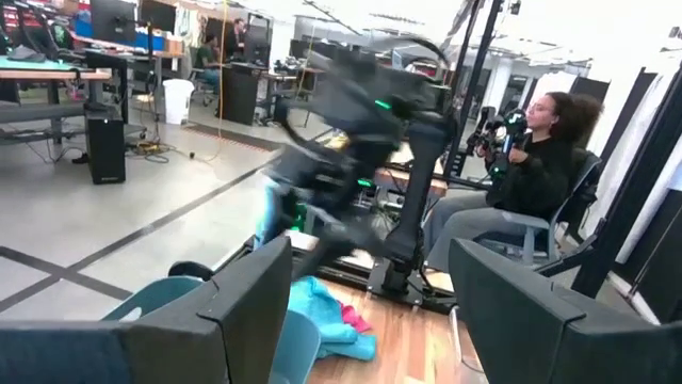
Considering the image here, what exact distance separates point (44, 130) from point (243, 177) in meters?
1.887

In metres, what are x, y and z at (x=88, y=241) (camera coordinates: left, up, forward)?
(1.702, -0.312, 2.287)

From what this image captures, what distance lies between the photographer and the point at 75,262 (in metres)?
2.058

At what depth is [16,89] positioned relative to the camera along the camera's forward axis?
9.630 ft

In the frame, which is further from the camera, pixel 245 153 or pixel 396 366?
pixel 245 153

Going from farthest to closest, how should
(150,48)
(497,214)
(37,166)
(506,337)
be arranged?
(150,48), (37,166), (497,214), (506,337)

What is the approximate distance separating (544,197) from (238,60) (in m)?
4.984

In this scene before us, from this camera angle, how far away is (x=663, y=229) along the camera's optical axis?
253.7cm

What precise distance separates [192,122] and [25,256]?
12.816ft

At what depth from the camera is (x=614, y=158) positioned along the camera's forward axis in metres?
3.150

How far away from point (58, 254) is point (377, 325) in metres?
2.302

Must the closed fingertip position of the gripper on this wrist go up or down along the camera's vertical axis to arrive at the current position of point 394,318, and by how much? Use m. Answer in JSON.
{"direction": "down", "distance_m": 0.244}

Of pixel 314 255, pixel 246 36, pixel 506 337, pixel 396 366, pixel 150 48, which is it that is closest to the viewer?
pixel 506 337

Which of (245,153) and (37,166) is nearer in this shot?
(37,166)

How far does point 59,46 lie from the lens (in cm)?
337.2

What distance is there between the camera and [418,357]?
64.1cm

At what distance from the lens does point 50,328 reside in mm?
35

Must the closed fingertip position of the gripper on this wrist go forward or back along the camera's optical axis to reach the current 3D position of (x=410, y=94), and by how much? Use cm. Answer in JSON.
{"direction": "forward", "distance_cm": 28.2}

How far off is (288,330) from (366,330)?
0.212 metres

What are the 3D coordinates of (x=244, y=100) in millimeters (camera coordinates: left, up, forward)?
(1610, 1537, 5626)

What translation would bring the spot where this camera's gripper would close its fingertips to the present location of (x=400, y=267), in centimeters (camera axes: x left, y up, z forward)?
(-11.9, -14.5, 67.6)

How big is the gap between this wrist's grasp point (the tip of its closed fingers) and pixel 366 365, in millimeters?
571

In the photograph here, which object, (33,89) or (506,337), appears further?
(33,89)

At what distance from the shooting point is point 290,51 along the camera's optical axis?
543.9 centimetres

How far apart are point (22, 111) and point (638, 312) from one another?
5147mm

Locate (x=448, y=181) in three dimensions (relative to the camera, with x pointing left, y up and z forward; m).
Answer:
(-0.579, 0.072, 1.905)

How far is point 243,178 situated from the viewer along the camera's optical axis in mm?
3861
